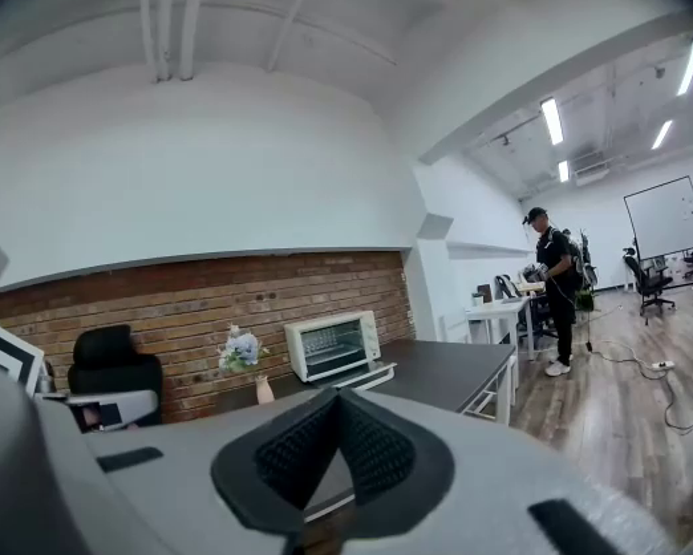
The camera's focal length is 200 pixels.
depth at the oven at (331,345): 1.2 m
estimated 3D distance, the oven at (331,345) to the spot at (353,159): 1.3 m
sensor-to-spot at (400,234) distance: 1.5 m
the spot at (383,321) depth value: 1.4 m
